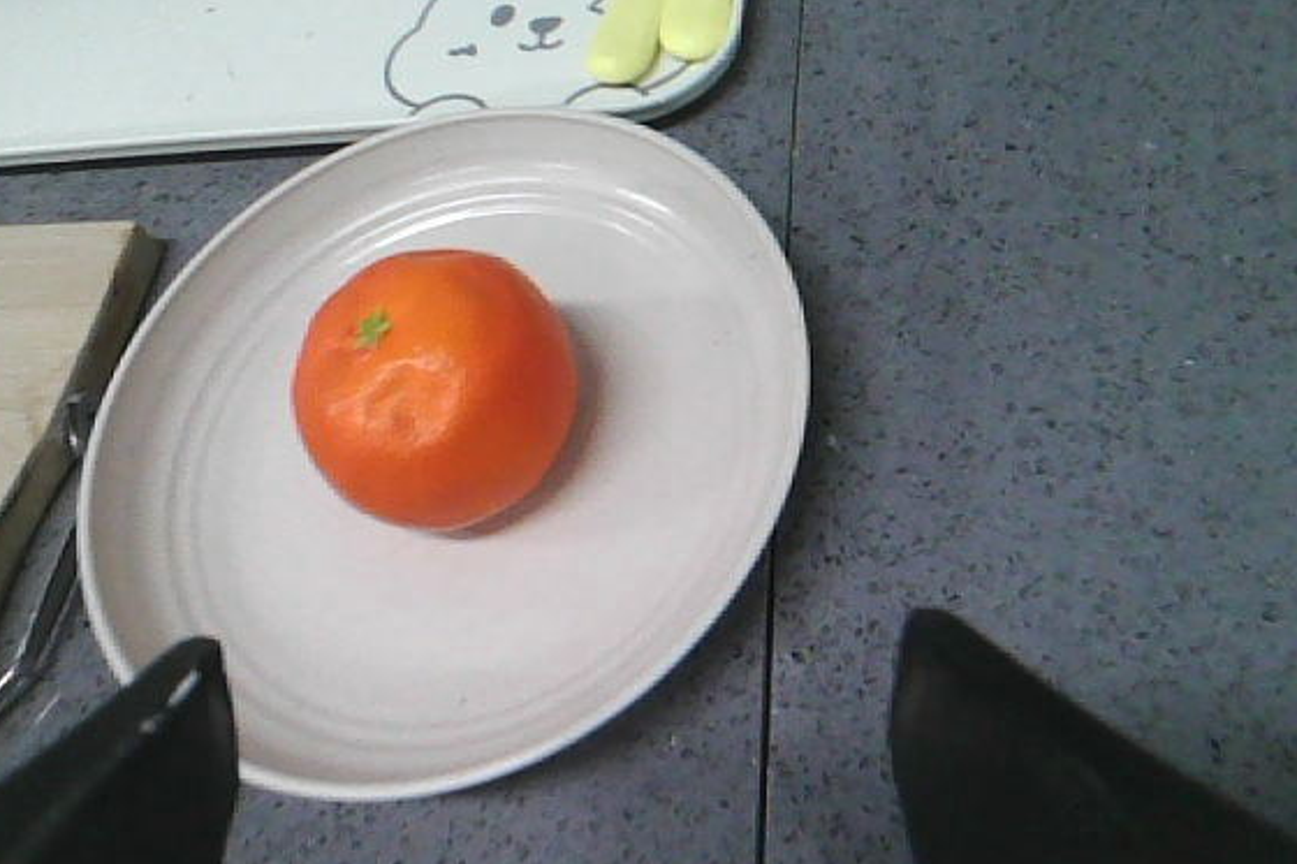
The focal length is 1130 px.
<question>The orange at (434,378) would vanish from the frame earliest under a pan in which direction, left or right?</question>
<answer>right</answer>
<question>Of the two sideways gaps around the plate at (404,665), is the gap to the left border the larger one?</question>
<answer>no</answer>
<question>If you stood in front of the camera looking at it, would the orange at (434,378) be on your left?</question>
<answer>no</answer>
